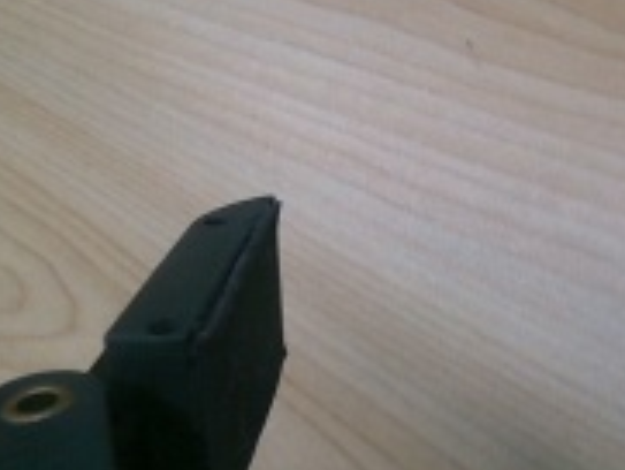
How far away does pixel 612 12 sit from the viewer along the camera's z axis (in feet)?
0.58

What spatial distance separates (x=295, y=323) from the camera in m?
0.16

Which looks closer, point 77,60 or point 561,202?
point 561,202

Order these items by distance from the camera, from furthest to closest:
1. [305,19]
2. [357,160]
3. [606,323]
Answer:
[305,19] > [357,160] > [606,323]

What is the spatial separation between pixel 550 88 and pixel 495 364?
0.07 metres

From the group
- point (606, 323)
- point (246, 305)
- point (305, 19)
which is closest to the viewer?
point (246, 305)

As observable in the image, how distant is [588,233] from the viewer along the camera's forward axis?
0.498 feet

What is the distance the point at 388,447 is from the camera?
14.1 cm

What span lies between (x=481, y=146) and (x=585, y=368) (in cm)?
5.5

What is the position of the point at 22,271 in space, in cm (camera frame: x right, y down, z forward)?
(-6.2, 0.8, 17.5)

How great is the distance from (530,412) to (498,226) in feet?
0.13

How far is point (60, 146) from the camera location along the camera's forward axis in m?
0.19

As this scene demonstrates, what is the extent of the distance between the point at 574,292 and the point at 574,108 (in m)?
0.05

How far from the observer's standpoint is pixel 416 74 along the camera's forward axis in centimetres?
18.0

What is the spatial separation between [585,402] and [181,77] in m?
0.12

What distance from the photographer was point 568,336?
143 millimetres

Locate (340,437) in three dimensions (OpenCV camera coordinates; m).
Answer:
(0.006, 0.038, 0.144)

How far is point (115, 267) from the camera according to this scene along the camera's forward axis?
0.559ft

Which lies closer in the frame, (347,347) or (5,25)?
(347,347)

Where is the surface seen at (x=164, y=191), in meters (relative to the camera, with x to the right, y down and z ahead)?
(-0.033, -0.010, 0.177)

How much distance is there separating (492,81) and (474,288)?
5.4 centimetres

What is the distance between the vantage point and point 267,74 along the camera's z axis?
7.40 inches

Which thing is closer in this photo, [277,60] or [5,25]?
[277,60]
